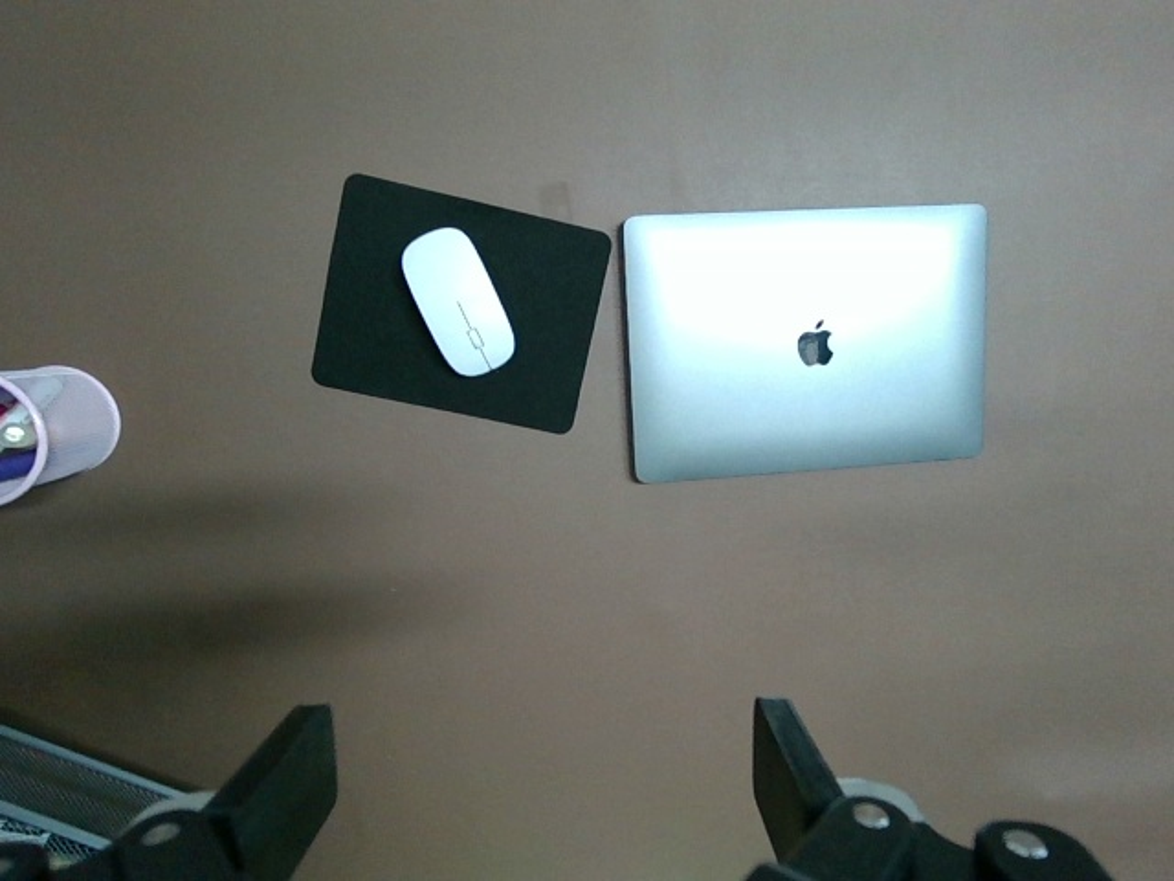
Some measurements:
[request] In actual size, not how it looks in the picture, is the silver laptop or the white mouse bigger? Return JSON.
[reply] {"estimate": "silver laptop"}
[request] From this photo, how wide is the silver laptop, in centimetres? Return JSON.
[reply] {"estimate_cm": 20.7}
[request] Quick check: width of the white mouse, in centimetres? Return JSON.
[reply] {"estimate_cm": 5.7}
